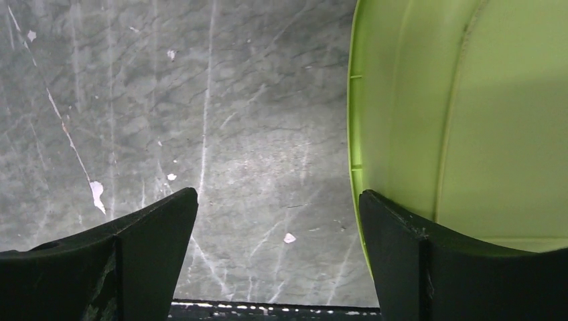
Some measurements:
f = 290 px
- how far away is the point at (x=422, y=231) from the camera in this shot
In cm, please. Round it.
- approx. 9 cm
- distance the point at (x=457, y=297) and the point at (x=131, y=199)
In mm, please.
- approx. 257 mm
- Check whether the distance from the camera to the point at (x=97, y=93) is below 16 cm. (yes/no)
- no
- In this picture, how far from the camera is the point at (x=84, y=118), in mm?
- approx. 229 mm
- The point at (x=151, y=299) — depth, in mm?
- approx. 102 mm
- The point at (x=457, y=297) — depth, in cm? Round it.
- approx. 6 cm
